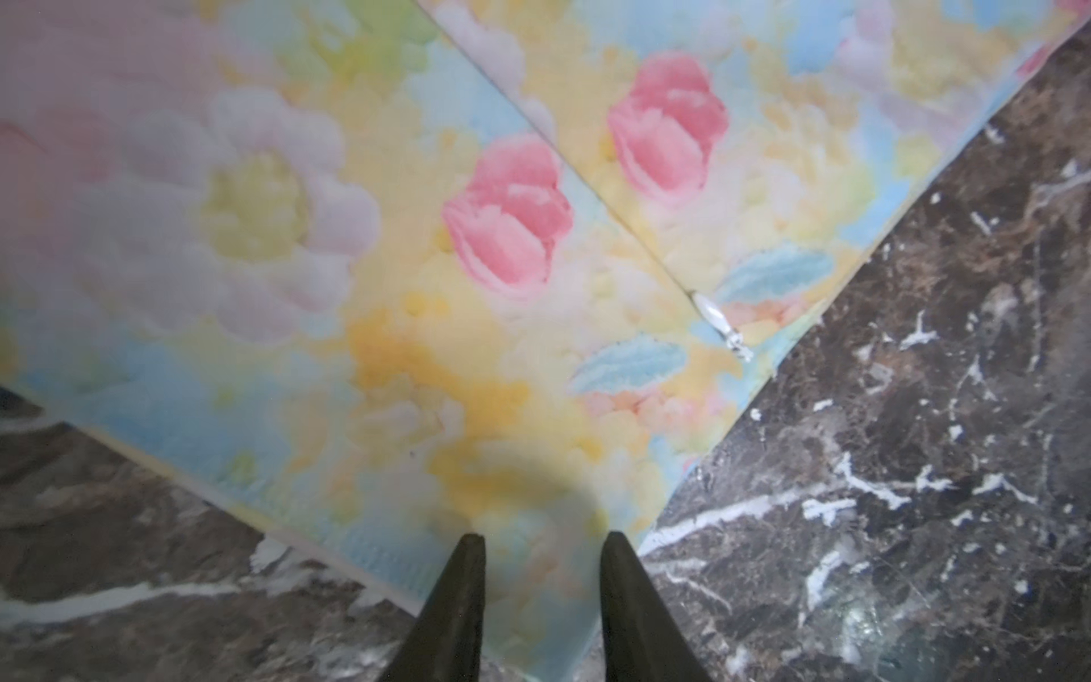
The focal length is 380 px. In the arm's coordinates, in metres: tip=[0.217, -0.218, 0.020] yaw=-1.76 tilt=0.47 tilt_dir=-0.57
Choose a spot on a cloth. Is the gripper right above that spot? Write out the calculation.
Cloth: at (369, 228)
Where the gripper would land: (530, 537)
Error right in the image ≈ -0.040 m
Error up in the image ≈ 0.077 m
Image right, in the arm's axes = (cos(yaw), sin(yaw)) = (cos(-1.76), sin(-1.76)) = (-0.188, -0.982)
Image up, in the arm's axes = (-sin(yaw), cos(yaw)) = (0.982, -0.188)
Move = error right × image right + error up × image up = -0.040 × (-0.188, -0.982) + 0.077 × (0.982, -0.188) = (0.083, 0.025) m
Target = tip + move = (0.217, -0.218) + (0.083, 0.025) = (0.300, -0.193) m
Length of the move = √(0.083² + 0.025²) = 0.087 m
Lined up (within 0.02 m)? 0.087 ≥ 0.02, so no
